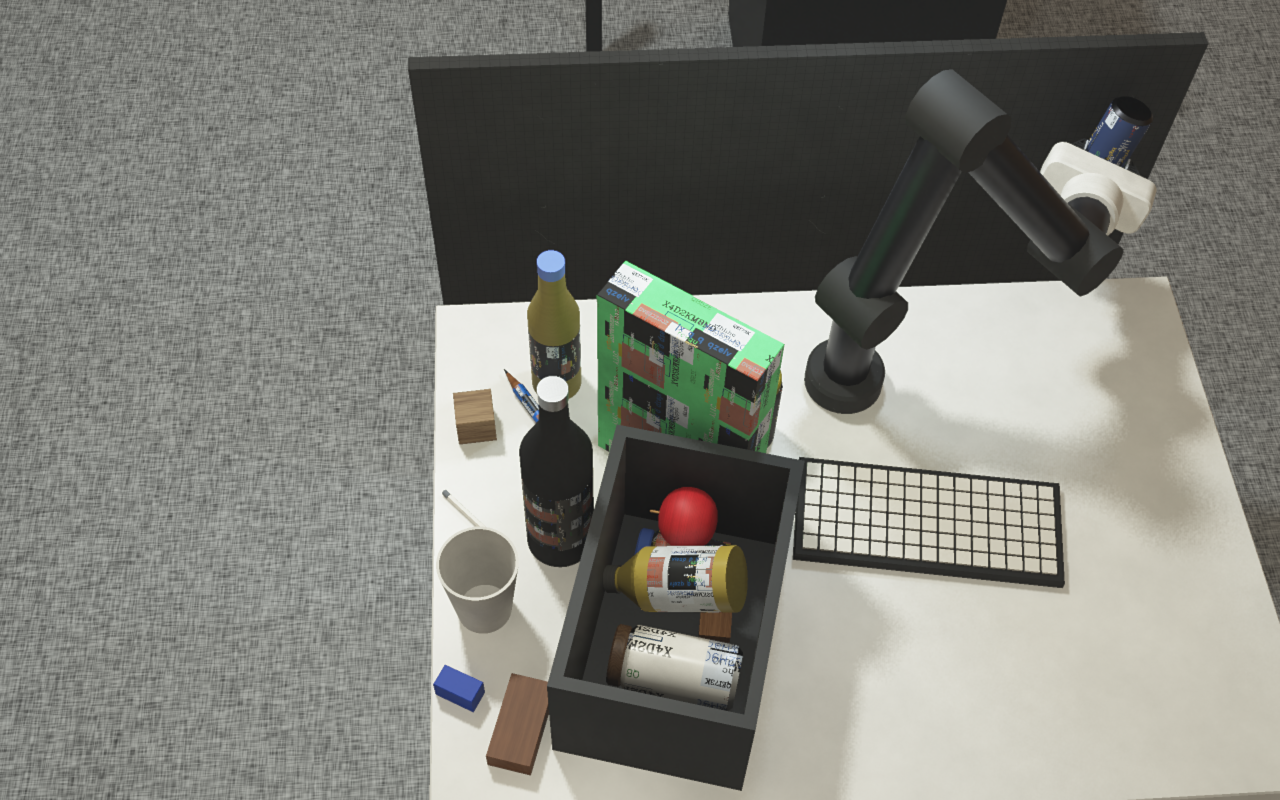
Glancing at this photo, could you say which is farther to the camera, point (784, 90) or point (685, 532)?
point (784, 90)

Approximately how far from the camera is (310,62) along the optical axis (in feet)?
10.124

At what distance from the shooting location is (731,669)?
153.0cm

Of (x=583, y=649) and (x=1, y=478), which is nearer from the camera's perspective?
(x=583, y=649)

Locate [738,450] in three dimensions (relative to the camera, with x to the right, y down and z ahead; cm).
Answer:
(10.3, 5.3, 156.3)

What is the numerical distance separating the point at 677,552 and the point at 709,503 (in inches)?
2.67

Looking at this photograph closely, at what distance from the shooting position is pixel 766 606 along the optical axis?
4.808 ft

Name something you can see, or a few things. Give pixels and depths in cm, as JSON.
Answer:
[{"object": "keyboard", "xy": [929, 522], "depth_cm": 169.5}, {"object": "pencil", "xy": [462, 509], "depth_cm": 170.4}]

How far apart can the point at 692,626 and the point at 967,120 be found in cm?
60.6

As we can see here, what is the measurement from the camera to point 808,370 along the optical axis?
5.865 ft

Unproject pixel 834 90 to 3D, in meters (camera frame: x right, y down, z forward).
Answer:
(0.236, -0.375, 1.819)

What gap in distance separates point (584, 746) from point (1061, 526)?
0.599m

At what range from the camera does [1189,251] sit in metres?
2.853

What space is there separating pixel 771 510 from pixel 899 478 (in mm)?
185

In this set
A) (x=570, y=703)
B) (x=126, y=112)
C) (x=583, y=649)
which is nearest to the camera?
(x=570, y=703)

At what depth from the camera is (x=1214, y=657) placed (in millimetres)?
1629

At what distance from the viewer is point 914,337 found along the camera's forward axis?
1.857m

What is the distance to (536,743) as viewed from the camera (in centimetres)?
153.3
